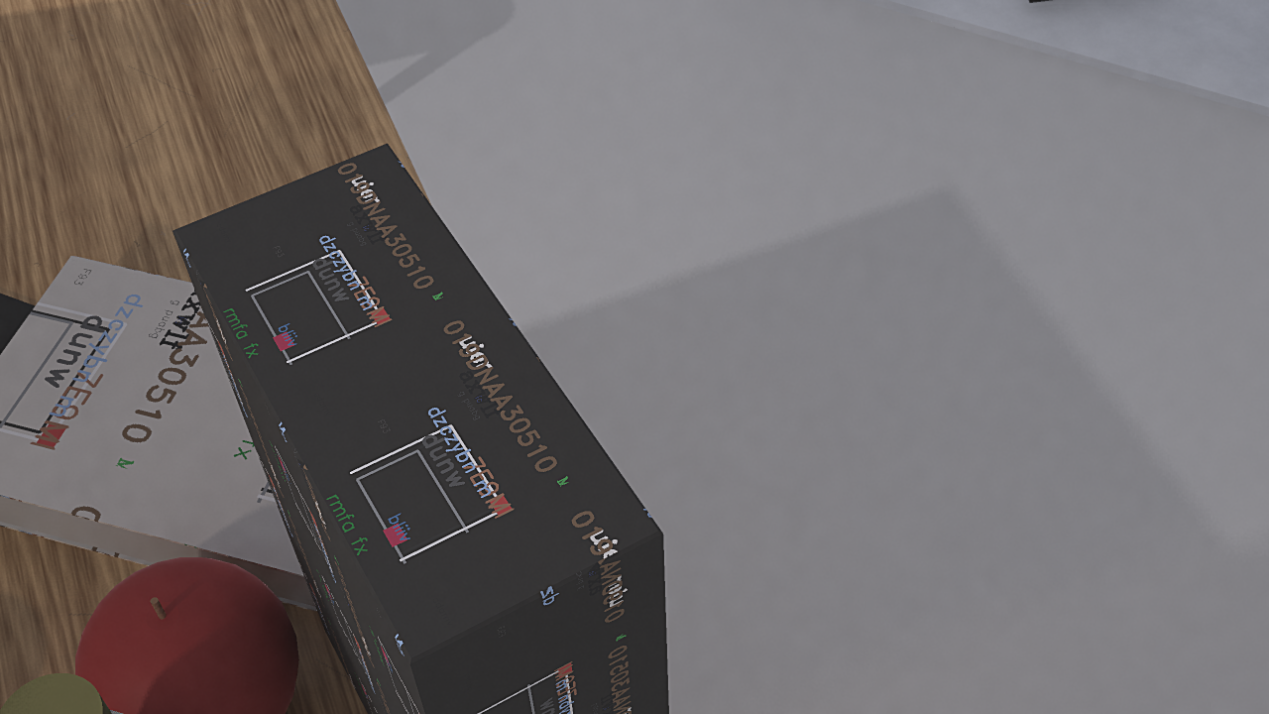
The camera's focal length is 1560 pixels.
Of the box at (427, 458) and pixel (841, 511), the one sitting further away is pixel (841, 511).
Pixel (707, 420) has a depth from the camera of 169.0 cm.
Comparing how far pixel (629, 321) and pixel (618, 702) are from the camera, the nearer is pixel (618, 702).
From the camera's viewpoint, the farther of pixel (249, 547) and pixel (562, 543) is pixel (249, 547).
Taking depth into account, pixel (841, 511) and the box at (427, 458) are 127.7 cm apart.
